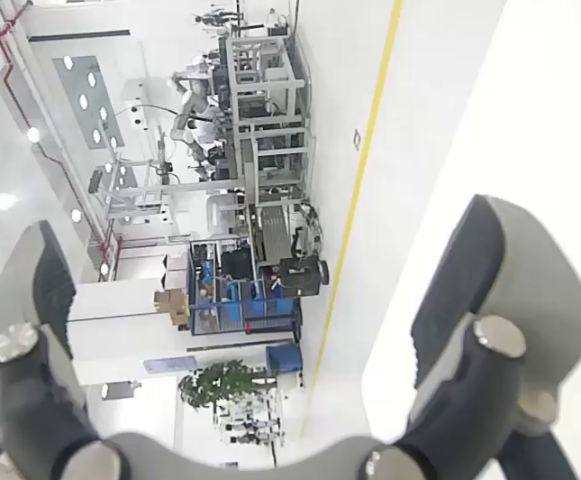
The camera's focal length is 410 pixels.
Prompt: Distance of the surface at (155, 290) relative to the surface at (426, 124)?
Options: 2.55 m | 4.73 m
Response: 4.73 m

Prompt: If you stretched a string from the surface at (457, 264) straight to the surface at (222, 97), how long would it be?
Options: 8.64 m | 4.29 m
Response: 4.29 m

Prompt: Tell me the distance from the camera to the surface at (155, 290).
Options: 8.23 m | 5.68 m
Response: 5.68 m

